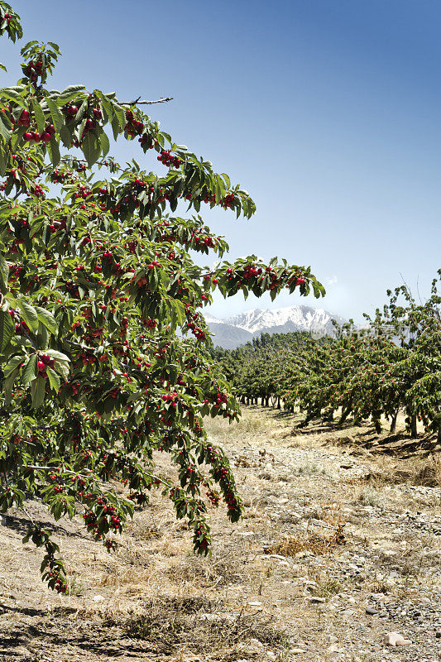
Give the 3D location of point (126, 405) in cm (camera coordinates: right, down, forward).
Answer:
(-76, 60, 343)

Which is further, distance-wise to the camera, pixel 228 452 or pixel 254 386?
pixel 254 386

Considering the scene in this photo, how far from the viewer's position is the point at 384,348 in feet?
64.8

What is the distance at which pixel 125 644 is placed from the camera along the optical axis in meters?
5.32

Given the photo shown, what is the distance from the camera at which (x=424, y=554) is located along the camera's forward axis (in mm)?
8461

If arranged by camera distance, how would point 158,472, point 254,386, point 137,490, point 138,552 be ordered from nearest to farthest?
point 137,490, point 138,552, point 158,472, point 254,386

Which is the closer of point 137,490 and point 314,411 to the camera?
point 137,490

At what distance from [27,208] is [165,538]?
852 cm

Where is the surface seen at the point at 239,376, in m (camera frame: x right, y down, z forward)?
(2.81, 6.65, 62.50)

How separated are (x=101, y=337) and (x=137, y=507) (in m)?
9.36

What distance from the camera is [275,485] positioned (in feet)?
48.7

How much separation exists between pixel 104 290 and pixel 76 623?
4.84 metres

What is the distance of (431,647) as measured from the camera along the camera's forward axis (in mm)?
5406

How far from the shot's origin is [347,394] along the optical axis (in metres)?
20.4

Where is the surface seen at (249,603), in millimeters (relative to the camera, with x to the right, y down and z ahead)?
(461, 4336, 6742)

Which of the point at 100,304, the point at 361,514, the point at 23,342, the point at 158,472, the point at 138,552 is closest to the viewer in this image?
the point at 23,342

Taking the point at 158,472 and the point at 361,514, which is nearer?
the point at 361,514

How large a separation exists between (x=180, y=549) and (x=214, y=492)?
4449mm

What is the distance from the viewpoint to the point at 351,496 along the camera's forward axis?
12992mm

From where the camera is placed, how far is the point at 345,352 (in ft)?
80.3

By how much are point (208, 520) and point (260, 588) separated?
3971 mm

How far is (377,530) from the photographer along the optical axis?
10141mm

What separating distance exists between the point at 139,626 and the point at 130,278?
204 inches
